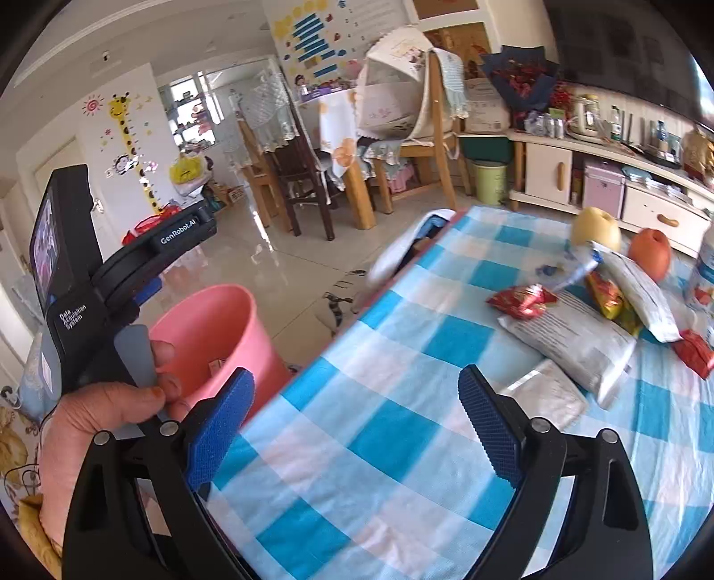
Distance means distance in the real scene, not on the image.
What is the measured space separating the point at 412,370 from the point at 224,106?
4799 millimetres

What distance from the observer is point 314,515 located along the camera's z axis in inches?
6.06

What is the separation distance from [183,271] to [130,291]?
2.263 meters

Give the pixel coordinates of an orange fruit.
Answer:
(649, 252)

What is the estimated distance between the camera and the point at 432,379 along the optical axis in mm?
227

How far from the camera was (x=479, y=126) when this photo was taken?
1.200m

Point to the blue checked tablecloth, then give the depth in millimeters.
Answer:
[402,437], 192 millimeters

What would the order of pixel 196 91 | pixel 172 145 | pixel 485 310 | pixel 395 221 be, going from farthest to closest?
pixel 196 91, pixel 172 145, pixel 395 221, pixel 485 310

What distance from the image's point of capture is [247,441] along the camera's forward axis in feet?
0.690

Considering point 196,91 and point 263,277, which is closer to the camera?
point 263,277

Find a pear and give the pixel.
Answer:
[596, 230]

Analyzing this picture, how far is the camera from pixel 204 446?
6.4 cm

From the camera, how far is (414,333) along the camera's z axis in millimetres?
272

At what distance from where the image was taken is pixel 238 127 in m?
1.283

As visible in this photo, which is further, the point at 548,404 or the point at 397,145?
the point at 397,145

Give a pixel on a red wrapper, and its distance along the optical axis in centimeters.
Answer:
[522, 301], 22.4 centimeters

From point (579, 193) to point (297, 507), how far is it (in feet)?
5.064

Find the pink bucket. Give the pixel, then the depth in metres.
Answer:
(210, 330), 0.381 metres

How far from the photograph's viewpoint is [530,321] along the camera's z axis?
22.8 cm

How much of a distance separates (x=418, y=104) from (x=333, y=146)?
47.2 centimetres

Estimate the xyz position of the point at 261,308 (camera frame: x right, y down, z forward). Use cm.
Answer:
(-44.1, 6.1, 119.4)

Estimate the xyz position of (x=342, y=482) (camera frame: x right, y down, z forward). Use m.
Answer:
(-0.012, 0.141, 0.173)
